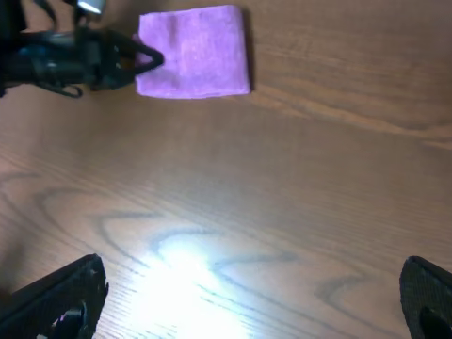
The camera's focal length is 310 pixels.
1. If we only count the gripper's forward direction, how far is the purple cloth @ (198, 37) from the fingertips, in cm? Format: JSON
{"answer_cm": 39.4}
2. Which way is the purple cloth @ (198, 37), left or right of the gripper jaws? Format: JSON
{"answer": "left"}
